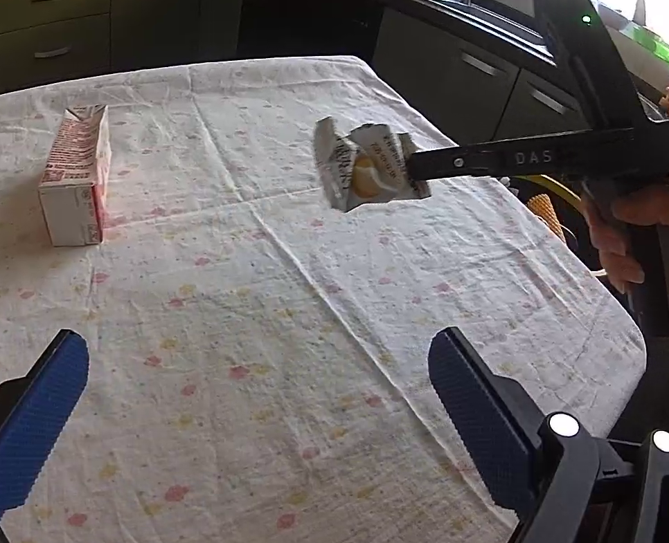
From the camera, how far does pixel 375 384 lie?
24.4 cm

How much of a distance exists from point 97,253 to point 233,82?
0.951 ft

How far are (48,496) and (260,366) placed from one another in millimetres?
134

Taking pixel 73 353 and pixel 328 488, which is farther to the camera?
pixel 328 488

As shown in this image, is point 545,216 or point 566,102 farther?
point 566,102

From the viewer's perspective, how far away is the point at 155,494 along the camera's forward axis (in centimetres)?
16.8

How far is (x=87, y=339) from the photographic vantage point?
209mm

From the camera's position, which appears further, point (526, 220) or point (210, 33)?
point (210, 33)

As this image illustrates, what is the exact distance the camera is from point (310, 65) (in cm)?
51.4

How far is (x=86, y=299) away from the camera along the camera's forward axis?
0.23 m

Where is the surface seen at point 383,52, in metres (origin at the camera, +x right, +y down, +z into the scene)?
(0.148, -0.566, 1.018)

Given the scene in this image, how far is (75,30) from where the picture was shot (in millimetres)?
1091

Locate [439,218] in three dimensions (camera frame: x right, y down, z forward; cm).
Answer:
(9.6, -4.6, 37.6)

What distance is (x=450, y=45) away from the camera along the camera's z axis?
0.89 meters

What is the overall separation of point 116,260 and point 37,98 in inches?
9.25

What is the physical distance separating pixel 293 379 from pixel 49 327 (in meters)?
0.14

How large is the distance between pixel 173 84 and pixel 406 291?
0.33 metres

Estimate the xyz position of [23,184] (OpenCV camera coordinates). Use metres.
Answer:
(-0.247, -0.065, 0.271)

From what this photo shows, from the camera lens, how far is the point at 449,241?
0.36 m

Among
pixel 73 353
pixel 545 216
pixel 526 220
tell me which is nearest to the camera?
pixel 73 353

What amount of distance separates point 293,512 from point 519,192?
58.5 cm

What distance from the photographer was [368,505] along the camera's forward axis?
7.60 inches

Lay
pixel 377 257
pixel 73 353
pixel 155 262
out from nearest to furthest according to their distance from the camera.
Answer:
1. pixel 73 353
2. pixel 155 262
3. pixel 377 257
